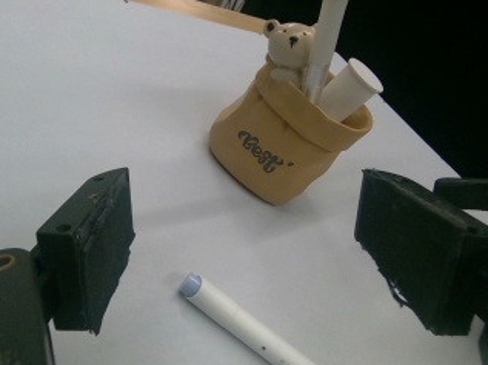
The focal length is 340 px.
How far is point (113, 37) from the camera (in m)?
0.287
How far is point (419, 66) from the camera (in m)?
1.004
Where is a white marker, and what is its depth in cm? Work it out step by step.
Location: (202, 294)
Edge pixels: (240, 339), (255, 319)
Apparent span = sqrt((255 - 240)**2 + (339 - 319)**2) = 25 px
Real span ~ 1.1 cm
Depth = focal length * real span / apparent span = 340 * 1.1 / 25 = 15.0 cm
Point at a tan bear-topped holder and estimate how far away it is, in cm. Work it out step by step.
Location: (277, 142)
Edge pixels: (245, 92), (327, 166)
Apparent span = sqrt((327 - 245)**2 + (166 - 92)**2) = 110 px
Real span ~ 7.0 cm
Depth = focal length * real span / apparent span = 340 * 7.0 / 110 = 21.6 cm
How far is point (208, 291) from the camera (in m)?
0.158
